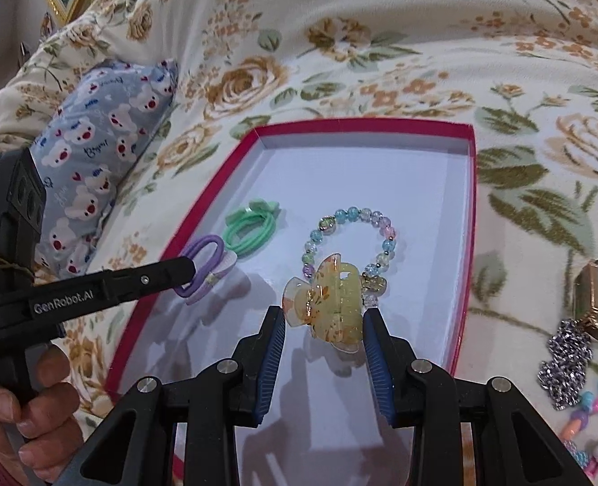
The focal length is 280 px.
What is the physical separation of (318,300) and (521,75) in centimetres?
34.2

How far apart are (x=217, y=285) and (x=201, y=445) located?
16.3 cm

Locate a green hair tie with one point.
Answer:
(248, 227)

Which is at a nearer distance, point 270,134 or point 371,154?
point 371,154

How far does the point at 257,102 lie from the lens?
408 mm

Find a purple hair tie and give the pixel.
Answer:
(207,267)

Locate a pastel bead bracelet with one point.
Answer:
(349, 235)

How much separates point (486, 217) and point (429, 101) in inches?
6.37

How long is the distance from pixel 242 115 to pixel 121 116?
31.6 centimetres

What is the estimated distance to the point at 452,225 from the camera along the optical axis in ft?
0.518

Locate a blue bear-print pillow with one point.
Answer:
(101, 155)

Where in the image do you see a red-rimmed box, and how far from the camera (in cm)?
[362, 127], 22.0 cm

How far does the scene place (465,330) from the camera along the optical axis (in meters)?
0.123

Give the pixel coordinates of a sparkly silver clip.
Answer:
[566, 359]

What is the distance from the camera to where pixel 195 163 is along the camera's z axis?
39.2 cm

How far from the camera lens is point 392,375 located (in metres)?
0.074

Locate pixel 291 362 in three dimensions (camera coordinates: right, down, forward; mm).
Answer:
(-5, 70, 152)

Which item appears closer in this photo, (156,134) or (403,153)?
(403,153)

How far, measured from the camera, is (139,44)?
510 mm

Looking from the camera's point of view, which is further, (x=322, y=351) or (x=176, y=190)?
(x=176, y=190)

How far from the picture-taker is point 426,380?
67mm

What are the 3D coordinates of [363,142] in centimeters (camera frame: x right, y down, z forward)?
(5.6, -8.9, 22.6)

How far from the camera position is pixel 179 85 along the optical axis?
0.527 m
